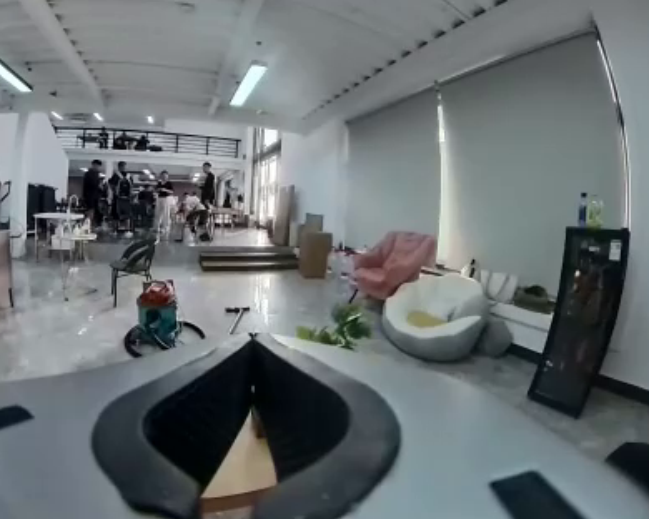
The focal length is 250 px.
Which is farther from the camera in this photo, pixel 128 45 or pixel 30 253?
pixel 30 253

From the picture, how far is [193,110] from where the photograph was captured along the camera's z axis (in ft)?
10.960

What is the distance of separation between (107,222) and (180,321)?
4096 mm

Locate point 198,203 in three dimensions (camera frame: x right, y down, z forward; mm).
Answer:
(-2356, -1020, 4270)

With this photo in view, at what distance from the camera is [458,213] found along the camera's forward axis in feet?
8.526

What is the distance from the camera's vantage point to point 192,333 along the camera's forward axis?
1882mm

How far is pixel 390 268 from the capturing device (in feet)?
8.814

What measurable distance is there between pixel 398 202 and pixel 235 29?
271.7cm

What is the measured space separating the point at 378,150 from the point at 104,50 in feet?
12.465

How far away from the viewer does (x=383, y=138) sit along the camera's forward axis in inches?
130.06

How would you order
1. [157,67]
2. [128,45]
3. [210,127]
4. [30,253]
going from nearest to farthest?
[128,45], [157,67], [30,253], [210,127]

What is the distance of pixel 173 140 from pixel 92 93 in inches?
94.43

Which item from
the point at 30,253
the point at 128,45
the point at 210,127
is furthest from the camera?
the point at 210,127

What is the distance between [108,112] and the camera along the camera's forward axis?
262.0 centimetres

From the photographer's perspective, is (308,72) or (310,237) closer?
(308,72)

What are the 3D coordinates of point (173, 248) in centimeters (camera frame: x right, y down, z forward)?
(-258.4, -11.3, 386.2)

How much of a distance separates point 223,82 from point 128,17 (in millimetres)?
1446

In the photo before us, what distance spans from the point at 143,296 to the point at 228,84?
296.6 cm

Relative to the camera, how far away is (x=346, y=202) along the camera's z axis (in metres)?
4.090

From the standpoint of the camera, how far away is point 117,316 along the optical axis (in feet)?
5.863

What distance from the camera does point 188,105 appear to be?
3.265m

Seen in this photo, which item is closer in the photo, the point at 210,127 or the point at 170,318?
the point at 170,318

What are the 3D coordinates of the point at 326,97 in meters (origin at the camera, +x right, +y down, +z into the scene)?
(0.158, -2.522, 3.517)
